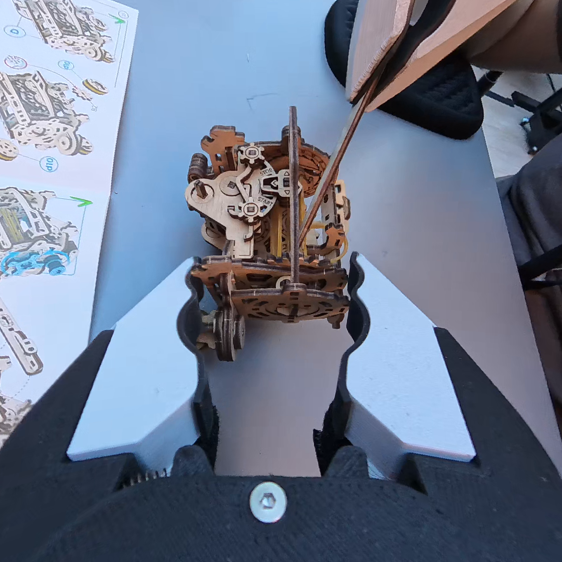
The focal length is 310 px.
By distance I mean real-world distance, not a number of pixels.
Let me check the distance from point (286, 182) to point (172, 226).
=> 8.1 centimetres
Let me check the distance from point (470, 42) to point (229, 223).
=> 40.1 centimetres
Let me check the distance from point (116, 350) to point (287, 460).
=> 12.1 centimetres
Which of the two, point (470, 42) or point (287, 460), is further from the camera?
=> Point (470, 42)
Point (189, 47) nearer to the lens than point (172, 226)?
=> No
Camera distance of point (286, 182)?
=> 13.5 centimetres
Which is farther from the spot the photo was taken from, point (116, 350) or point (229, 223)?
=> Point (229, 223)
